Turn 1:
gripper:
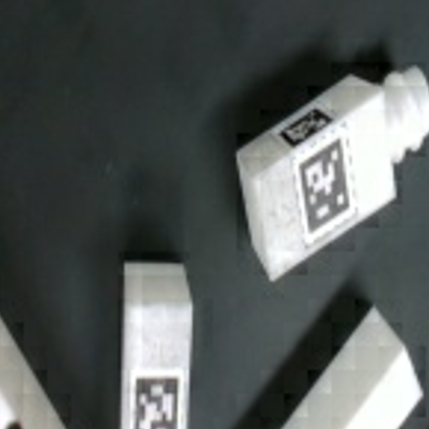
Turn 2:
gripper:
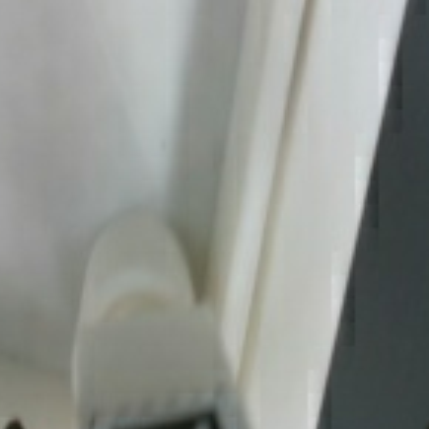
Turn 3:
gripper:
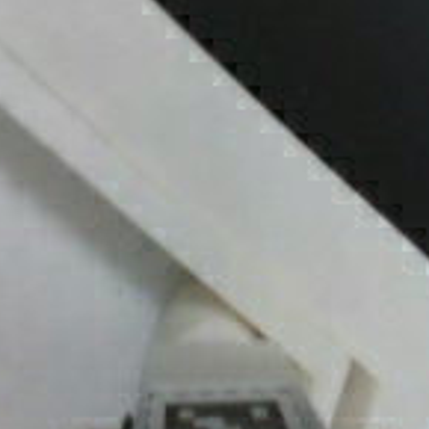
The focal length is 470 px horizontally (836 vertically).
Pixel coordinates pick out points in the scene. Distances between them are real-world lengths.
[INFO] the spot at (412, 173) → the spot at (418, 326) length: 3cm
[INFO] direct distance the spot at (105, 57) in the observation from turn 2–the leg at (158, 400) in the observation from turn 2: 6cm
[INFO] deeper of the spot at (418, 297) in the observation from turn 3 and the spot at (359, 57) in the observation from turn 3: the spot at (359, 57) in the observation from turn 3
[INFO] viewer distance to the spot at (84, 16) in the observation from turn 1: 21cm
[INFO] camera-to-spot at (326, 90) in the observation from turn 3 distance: 13cm
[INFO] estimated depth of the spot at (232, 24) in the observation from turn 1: 22cm
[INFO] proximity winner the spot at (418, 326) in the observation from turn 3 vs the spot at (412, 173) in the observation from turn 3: the spot at (418, 326) in the observation from turn 3
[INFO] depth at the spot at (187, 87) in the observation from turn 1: 22cm
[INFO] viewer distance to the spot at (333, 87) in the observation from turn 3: 13cm
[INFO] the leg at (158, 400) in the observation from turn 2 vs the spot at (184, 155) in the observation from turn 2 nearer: the leg at (158, 400) in the observation from turn 2
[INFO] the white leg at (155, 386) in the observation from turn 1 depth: 21cm
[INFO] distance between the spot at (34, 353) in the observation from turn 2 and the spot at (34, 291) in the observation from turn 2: 1cm
